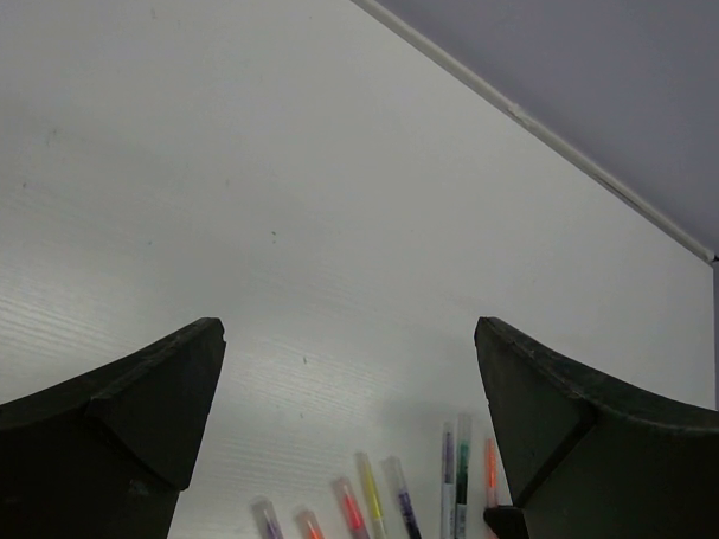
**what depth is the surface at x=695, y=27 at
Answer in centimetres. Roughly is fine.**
Estimated at 44 cm.

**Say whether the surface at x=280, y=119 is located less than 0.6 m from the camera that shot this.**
Yep.

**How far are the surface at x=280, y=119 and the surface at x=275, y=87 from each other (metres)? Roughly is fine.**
Somewhere around 0.03 m.

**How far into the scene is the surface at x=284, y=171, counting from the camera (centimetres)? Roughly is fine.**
40 cm from the camera.

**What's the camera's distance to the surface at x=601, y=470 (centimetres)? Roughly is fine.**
Roughly 7 cm.

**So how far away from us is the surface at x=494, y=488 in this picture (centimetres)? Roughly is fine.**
The camera is 46 cm from the surface at x=494, y=488.

